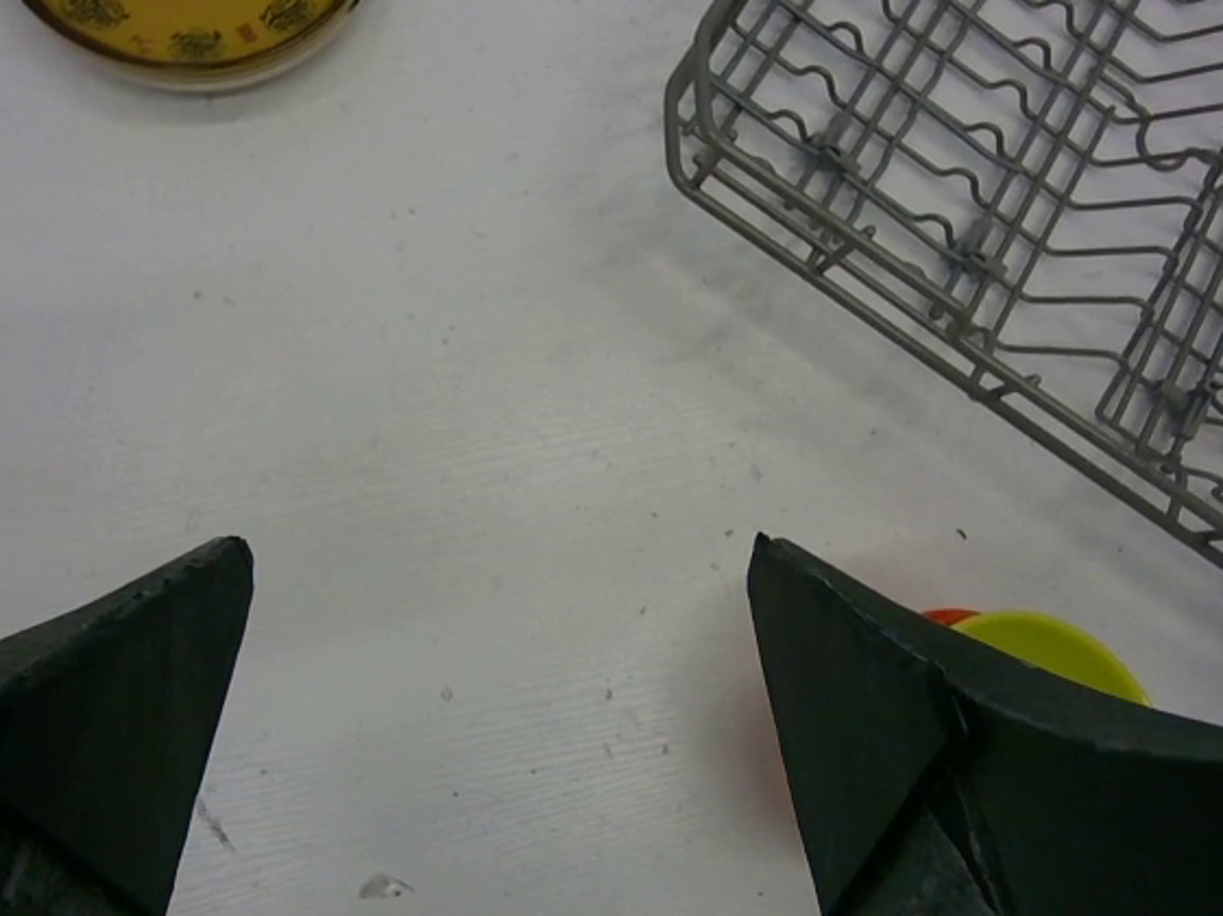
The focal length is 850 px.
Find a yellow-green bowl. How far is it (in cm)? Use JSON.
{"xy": [1040, 640], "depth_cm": 29.1}
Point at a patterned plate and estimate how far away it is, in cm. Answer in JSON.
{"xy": [192, 7], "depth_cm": 34.4}
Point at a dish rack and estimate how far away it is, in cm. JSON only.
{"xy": [958, 123], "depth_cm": 40.3}
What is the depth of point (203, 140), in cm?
35.3
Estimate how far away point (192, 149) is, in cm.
35.2
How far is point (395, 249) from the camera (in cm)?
35.8
